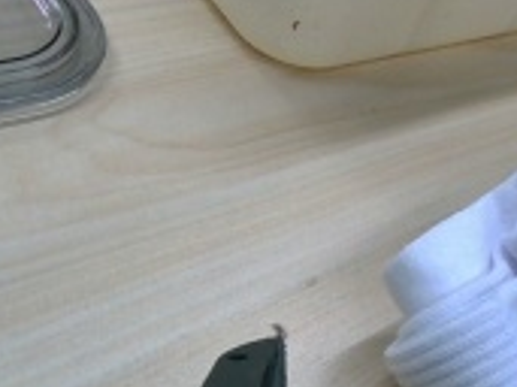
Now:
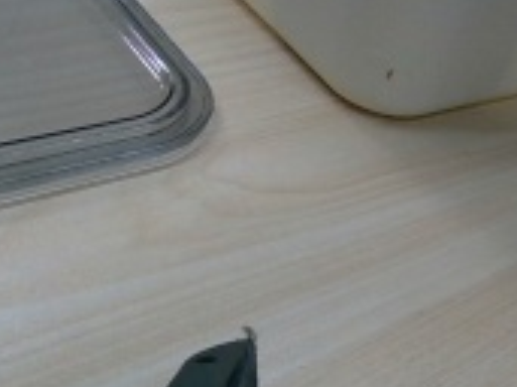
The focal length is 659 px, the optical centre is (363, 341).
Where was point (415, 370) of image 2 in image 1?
[300, 340]
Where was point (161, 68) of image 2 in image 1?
[49, 1]
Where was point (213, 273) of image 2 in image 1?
[98, 235]
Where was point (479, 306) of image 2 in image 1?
[370, 275]
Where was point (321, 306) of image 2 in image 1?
[210, 273]
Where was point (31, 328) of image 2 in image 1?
out of view
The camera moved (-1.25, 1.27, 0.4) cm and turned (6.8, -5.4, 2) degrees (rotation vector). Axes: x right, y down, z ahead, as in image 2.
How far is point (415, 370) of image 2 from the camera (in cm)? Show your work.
Match in image 1: (300, 340)
Lens distortion: small
Without the rotation = (300, 340) rotated by (-6.8, 5.4, -2) degrees = (364, 420)
Disparity in x = 364 - 415 = -51 px
Pixels from centre = 364 - 363 = 1 px
Depth = (focal length * move right - pixels from centre * move ahead) / disparity = (659 * (-1.25) - 1 * 0.4) / (-51) = (-823.75 - 0.4) / (-51) = -824.15 / (-51) = 16.2 cm
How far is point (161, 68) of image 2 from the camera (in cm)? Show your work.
Match in image 1: (49, 1)
Lens distortion: small
Without the rotation = (49, 1) rotated by (-6.8, 5.4, -2) degrees = (126, 114)
Disparity in y = 114 - 68 = 46 px
Pixels from centre = 114 - 341 = -227 px
Depth = (focal length * move down - pixels from centre * move ahead) / disparity = (659 * 1.27 - (-227) * 0.4) / 46 = (836.93 - (-90.8)) / 46 = 927.73 / 46 = 20.2 cm
